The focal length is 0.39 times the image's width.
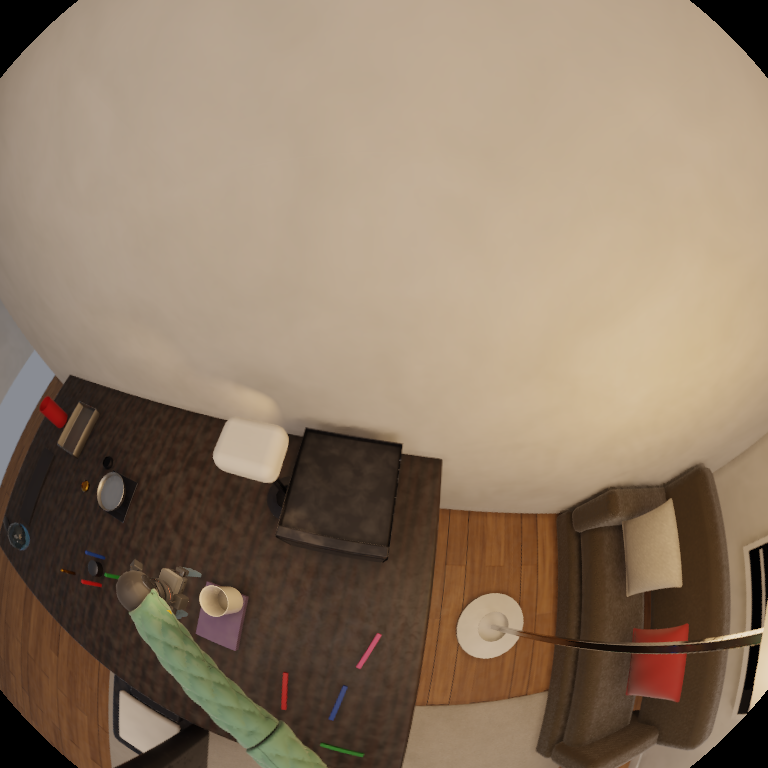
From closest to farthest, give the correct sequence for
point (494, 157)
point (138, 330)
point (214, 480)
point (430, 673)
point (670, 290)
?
point (494, 157)
point (670, 290)
point (138, 330)
point (214, 480)
point (430, 673)

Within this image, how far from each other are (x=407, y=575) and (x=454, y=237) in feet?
3.29

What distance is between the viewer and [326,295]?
607 mm

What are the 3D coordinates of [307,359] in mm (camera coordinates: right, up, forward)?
(-208, 67, 784)

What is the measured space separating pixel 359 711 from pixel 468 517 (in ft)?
4.47

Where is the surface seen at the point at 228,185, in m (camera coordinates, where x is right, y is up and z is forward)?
(-0.291, 0.371, 0.412)

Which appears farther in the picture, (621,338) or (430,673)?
(430,673)

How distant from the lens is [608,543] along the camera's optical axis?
124.3cm

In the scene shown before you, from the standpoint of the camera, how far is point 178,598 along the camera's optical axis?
1.277ft

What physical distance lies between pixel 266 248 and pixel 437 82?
17.29 inches

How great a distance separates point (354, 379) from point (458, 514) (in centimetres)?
137.2

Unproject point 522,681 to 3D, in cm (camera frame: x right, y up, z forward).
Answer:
(85.6, -183.9, 100.9)

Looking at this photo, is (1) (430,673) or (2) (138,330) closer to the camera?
(2) (138,330)

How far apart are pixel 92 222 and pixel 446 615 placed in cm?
232.3

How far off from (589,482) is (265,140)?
72.06 inches

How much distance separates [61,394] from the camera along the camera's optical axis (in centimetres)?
112.2

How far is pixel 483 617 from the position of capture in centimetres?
131.2

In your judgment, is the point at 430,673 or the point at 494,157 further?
the point at 430,673

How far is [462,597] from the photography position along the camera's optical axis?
1.41 meters

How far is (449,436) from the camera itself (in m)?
1.01

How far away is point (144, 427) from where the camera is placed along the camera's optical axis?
110.1 cm

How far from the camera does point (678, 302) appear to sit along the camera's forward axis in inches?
16.78

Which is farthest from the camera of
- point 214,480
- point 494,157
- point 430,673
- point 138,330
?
point 430,673
